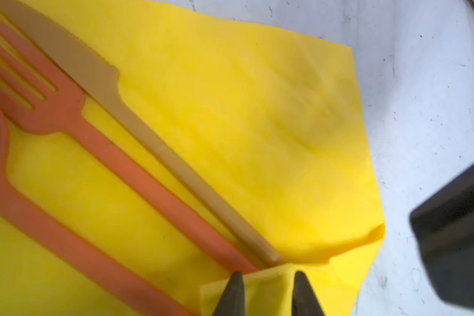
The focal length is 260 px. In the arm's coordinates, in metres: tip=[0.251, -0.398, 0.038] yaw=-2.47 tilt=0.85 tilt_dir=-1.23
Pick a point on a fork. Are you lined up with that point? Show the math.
Fork: pixel (53, 114)
Where the gripper would land, going straight down: (260, 285)
Error right in the picture: about -0.078 m
Error up in the picture: about 0.057 m
Picture right, in the arm's axes = (cos(yaw), sin(yaw)) = (cos(-2.47), sin(-2.47)) = (-0.783, -0.622)
Picture up, in the arm's axes = (-sin(yaw), cos(yaw)) = (0.622, -0.783)
Move = error right * picture right + error up * picture up = -0.078 * (-0.783, -0.622) + 0.057 * (0.622, -0.783) = (0.097, 0.004) m
Target = tip + move = (0.251, -0.398) + (0.097, 0.004) = (0.348, -0.394) m
Length of the move = sqrt(0.097^2 + 0.004^2) = 0.097 m
Lined up (within 0.02 m)? 0.097 >= 0.02, so no
